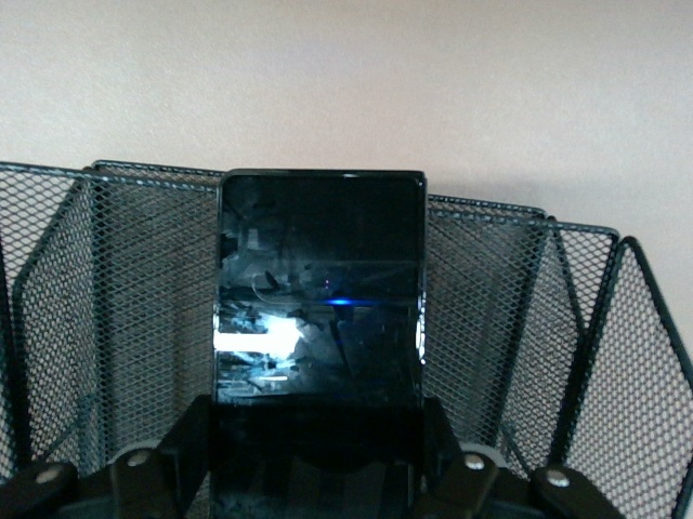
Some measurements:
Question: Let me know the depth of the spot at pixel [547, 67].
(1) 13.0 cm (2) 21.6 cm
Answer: (2)

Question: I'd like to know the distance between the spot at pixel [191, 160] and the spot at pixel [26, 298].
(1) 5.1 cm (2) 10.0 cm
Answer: (2)

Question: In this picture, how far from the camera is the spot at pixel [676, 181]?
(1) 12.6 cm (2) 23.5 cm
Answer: (2)

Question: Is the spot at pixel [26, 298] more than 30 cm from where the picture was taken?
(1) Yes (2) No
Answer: (2)

